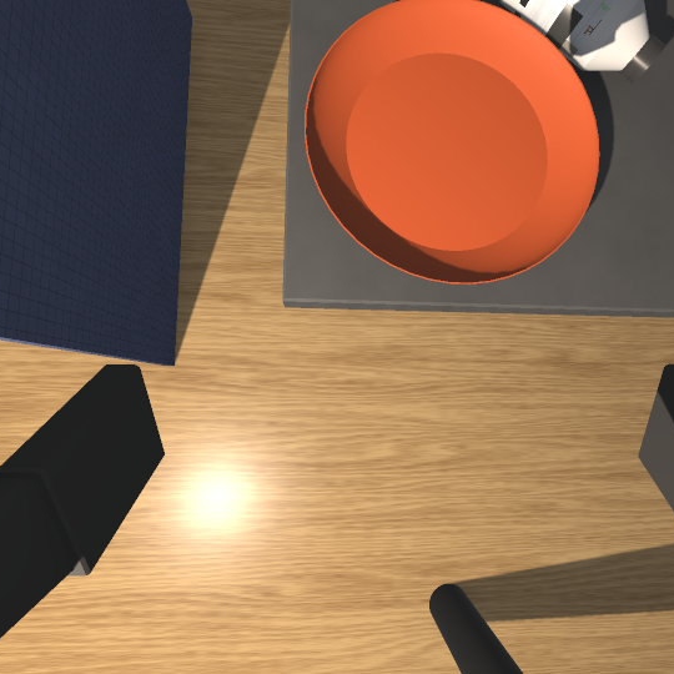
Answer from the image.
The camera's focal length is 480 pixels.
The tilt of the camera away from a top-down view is 7 deg.
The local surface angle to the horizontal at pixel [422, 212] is 0 deg.
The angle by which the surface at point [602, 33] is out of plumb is 37 deg.
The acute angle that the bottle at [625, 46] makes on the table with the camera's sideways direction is 38 deg.
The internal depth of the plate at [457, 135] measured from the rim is 0.021m.
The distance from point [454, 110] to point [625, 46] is 0.126m.
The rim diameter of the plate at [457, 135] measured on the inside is 0.208m.
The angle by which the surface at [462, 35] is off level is 30 deg.
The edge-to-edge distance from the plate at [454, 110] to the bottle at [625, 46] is 0.008m.
